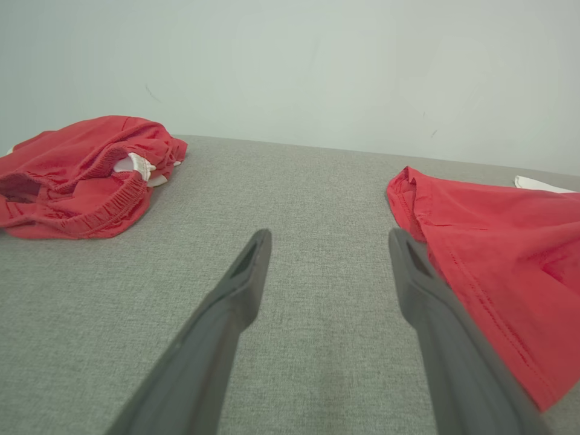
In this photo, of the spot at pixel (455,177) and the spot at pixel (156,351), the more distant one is the spot at pixel (455,177).
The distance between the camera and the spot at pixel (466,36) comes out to 51.2 cm.
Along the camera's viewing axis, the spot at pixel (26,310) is 20.4 cm out.
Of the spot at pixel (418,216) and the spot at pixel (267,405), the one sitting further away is the spot at pixel (418,216).
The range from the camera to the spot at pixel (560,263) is 20.2 cm.
